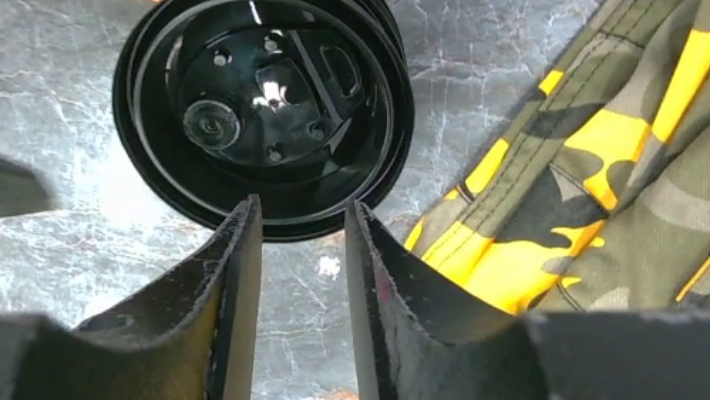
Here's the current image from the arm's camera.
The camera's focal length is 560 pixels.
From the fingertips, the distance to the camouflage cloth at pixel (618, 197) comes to 0.16 m.
